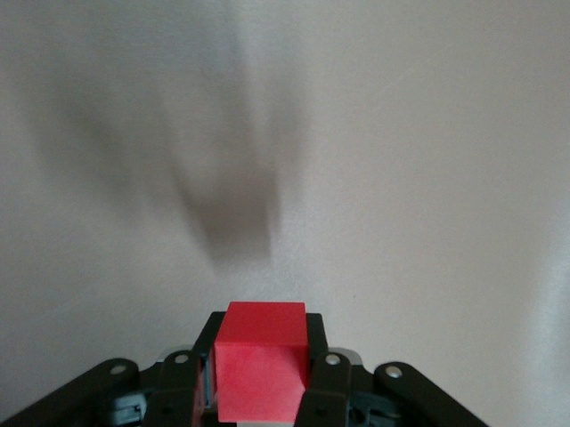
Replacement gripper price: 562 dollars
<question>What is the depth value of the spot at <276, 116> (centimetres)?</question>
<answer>approximately 18.8 cm</answer>
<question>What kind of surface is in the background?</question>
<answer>A plain, pale grey surface</answer>
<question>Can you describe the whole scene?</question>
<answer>A red block is held between the black fingers of a gripper at the bottom of the view. Beyond it is a plain, light grey surface with a soft, dark shadow on the left side. Nothing else is resting on the surface in view.</answer>
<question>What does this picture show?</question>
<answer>A black robot gripper holds a red block in front of a plain, pale grey surface.</answer>
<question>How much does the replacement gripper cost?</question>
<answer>562 dollars</answer>
